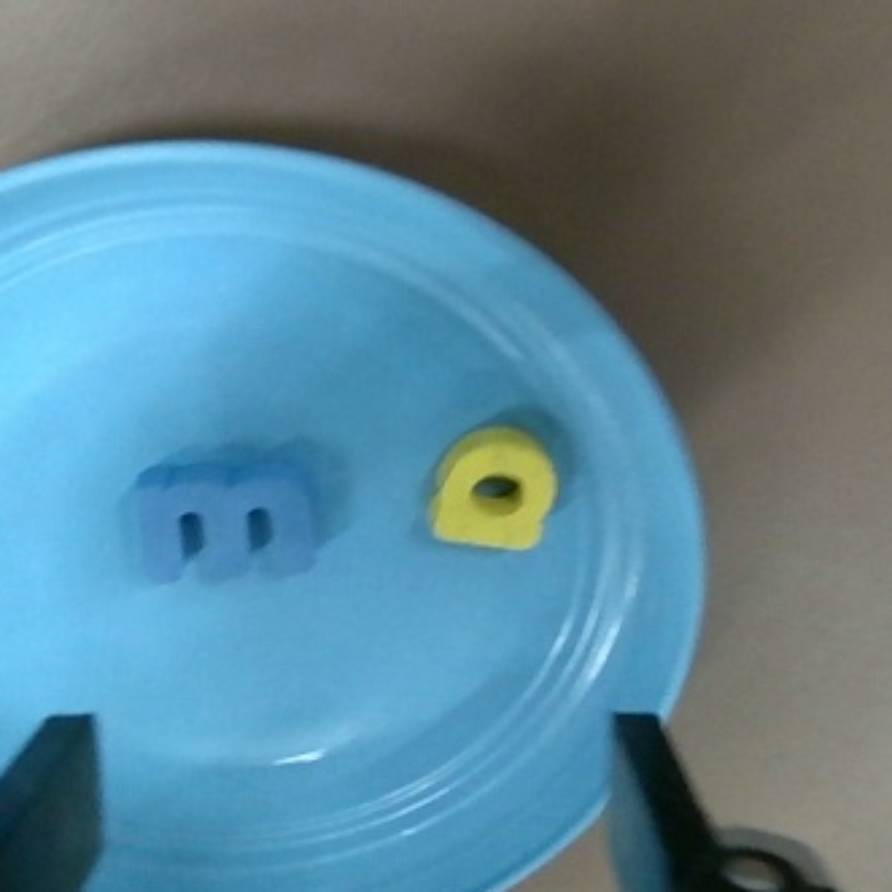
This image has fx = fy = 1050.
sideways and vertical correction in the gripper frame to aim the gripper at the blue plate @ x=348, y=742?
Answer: left 7 mm and down 35 mm
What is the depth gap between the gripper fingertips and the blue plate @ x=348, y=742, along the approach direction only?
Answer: 78 mm
